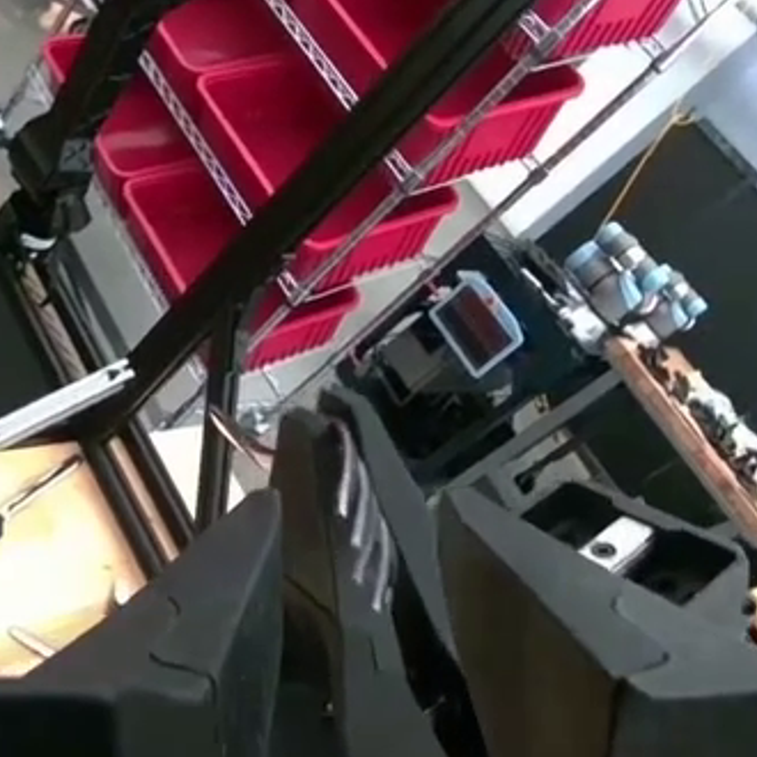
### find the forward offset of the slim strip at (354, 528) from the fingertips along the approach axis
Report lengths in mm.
20

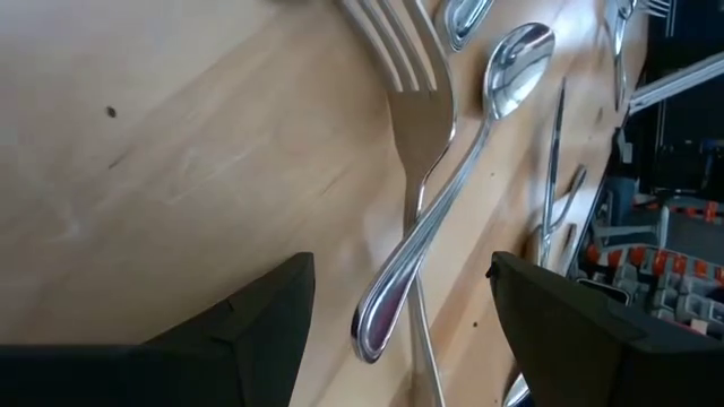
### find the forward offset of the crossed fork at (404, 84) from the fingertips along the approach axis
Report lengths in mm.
20

